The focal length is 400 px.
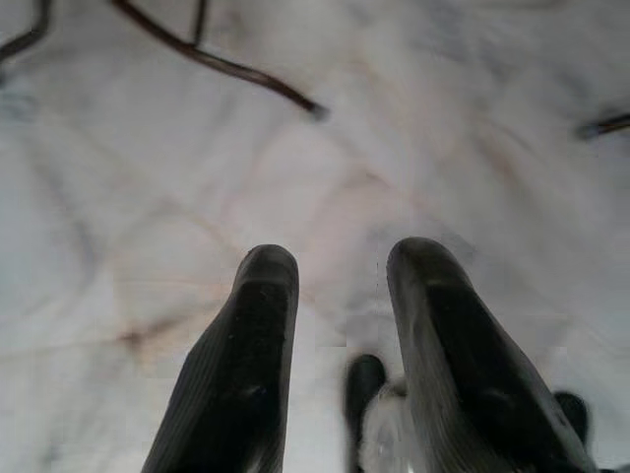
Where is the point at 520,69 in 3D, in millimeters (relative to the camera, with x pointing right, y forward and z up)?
(407, 804, 331)

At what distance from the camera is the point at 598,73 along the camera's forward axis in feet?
2.64

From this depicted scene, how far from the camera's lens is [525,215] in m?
0.74

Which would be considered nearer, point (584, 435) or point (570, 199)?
point (584, 435)

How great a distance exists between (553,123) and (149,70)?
2.688ft

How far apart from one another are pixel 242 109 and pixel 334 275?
14.70 inches

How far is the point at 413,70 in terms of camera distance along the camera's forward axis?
0.80 m

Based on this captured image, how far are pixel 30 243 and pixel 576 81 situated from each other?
112.0 cm

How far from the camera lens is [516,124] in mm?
786

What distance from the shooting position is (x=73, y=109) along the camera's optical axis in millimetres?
822

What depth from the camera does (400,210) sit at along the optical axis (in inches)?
27.71

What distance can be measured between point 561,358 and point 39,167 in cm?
100.7

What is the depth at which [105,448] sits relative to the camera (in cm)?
63.6

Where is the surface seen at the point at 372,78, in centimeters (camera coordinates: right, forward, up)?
(10.9, 79.0, 30.7)

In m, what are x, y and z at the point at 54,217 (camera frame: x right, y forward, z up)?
(-0.511, 0.782, 0.034)

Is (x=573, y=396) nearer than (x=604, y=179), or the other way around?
(x=573, y=396)

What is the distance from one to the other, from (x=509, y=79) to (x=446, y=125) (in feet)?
0.56

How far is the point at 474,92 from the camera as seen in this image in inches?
31.20

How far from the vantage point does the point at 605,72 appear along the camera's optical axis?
804 millimetres

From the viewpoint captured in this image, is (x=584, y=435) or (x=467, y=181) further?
(x=467, y=181)

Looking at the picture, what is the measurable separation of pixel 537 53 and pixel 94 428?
106.2cm
